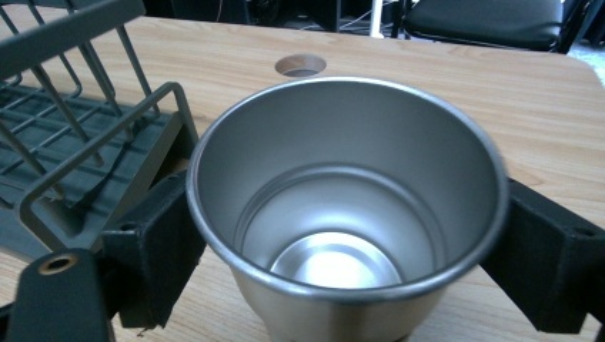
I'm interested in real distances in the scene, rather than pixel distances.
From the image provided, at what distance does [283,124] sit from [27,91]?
0.20 metres

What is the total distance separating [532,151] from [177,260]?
215 millimetres

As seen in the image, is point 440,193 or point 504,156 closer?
point 440,193

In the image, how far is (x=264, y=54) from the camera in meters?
0.32

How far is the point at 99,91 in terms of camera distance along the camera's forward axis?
280mm

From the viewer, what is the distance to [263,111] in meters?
0.09

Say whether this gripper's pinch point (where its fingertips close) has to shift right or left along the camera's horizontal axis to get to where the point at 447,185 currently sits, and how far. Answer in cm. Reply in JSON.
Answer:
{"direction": "right", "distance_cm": 3.3}

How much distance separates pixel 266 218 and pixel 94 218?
9.2 centimetres

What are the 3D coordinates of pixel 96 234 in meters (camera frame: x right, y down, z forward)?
(-0.094, 0.029, 0.140)

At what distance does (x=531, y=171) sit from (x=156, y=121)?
0.715ft

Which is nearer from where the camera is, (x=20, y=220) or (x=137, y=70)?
(x=20, y=220)

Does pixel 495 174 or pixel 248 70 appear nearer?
pixel 495 174

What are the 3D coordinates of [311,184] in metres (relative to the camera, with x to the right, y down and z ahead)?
(0.004, 0.005, 0.114)

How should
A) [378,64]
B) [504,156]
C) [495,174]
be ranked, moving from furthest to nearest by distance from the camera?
[378,64] > [504,156] > [495,174]

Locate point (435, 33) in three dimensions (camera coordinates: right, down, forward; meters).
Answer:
(0.348, -0.358, 0.795)

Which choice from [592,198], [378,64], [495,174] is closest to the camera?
[495,174]

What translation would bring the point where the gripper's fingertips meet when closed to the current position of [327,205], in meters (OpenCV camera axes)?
(0.001, 0.005, 0.007)

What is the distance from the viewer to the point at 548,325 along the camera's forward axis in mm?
65

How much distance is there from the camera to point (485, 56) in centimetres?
28.8

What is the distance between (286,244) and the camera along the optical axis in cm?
12.2

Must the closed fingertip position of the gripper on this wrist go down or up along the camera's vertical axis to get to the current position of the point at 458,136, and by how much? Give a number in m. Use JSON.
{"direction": "up", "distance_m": 0.018}

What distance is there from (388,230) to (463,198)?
3.6 centimetres

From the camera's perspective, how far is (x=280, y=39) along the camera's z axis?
344mm

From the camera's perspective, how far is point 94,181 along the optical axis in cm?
15.5

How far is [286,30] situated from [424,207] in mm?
322

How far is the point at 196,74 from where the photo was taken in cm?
29.4

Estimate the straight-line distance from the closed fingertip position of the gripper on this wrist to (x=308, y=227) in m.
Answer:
0.02
